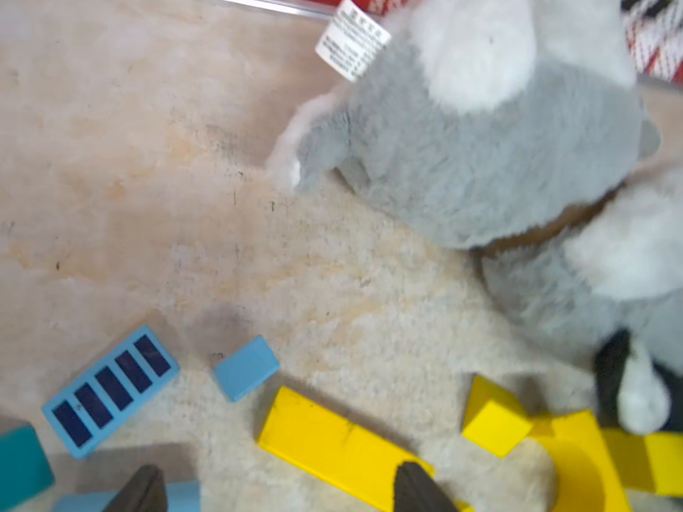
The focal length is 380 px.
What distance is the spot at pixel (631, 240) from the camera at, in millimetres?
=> 204 mm.
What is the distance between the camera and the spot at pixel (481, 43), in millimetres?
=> 182 mm.
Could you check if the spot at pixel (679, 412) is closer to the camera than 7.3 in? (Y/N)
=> N.
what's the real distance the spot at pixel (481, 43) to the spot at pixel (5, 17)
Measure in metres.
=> 0.297 m.
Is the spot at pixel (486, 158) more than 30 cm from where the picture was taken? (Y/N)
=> N.
